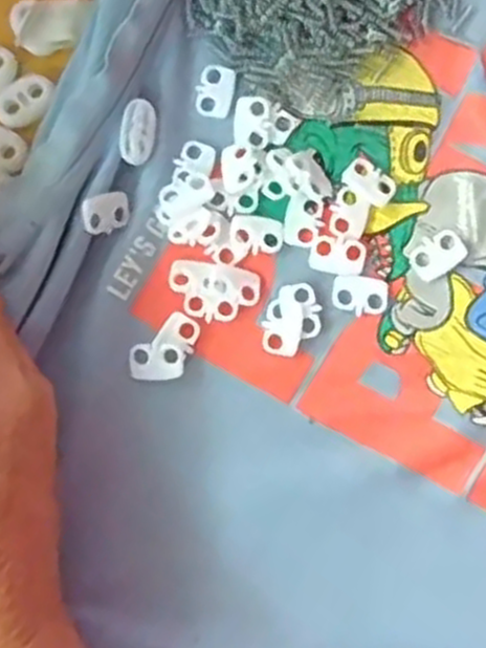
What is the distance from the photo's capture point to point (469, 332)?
11.13 inches

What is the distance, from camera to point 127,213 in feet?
0.917

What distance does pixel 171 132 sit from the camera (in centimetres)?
28.2

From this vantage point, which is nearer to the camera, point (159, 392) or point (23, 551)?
point (23, 551)

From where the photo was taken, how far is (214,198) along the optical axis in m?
0.279

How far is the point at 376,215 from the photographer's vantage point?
0.286m

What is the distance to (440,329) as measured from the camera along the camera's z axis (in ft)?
0.927

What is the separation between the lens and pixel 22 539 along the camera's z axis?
0.755ft

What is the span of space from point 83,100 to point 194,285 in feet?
0.240

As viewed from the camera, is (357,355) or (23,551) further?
(357,355)

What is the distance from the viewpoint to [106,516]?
10.50 inches

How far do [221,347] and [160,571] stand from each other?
7.3 cm

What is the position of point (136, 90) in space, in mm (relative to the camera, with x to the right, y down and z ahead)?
(-37, -82, 277)

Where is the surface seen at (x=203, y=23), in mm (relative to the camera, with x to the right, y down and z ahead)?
(-14, -109, 285)

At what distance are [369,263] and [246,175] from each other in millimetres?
53

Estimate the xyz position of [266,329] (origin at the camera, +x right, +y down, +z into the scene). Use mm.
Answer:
(8, 1, 279)

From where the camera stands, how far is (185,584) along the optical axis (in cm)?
26.7

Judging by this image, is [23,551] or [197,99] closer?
[23,551]

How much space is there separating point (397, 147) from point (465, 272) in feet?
0.164

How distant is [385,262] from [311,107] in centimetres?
6.2

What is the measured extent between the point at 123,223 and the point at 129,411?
63mm
